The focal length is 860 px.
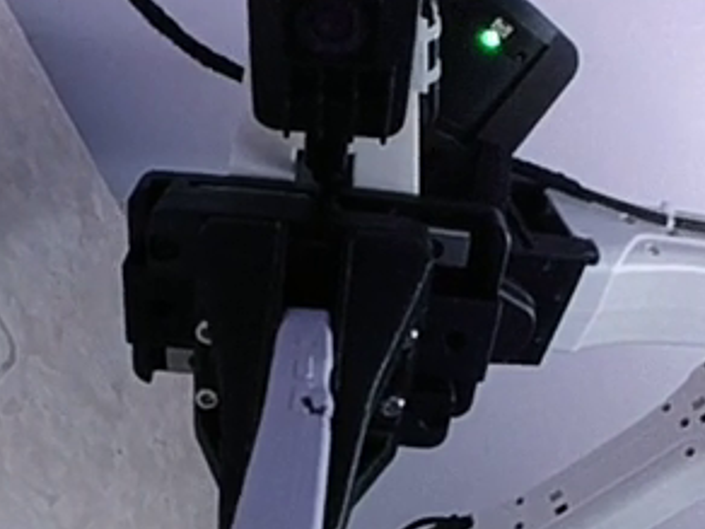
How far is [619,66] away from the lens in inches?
26.02

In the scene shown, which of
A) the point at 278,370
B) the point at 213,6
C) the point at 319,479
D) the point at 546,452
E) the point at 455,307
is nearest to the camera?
the point at 319,479

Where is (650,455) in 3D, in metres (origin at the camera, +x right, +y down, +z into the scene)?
(0.182, 0.108, 0.485)

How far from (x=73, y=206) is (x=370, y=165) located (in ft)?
1.163

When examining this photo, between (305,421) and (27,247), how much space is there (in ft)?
1.137

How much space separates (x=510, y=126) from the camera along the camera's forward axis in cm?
29.9

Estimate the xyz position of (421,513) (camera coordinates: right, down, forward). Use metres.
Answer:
(0.068, 0.229, 0.774)

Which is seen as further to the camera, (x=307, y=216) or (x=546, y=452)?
(x=546, y=452)

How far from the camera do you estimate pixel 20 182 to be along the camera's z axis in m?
0.463

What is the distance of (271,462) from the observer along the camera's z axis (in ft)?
0.394

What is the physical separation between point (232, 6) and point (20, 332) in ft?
1.174

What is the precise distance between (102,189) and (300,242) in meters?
0.422

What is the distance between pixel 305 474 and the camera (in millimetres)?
117

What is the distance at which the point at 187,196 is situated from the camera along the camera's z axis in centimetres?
21.5

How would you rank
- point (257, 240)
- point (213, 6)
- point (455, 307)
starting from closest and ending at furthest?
point (257, 240) < point (455, 307) < point (213, 6)

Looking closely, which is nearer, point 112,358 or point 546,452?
point 112,358

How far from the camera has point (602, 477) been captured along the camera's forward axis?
49.9cm

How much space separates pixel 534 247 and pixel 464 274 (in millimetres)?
102

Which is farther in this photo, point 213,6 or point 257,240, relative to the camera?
point 213,6

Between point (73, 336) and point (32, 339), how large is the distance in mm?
43

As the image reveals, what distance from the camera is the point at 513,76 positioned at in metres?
0.292

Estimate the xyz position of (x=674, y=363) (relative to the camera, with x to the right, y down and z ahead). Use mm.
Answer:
(293, 81, 735)

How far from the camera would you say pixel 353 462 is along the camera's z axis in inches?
6.54
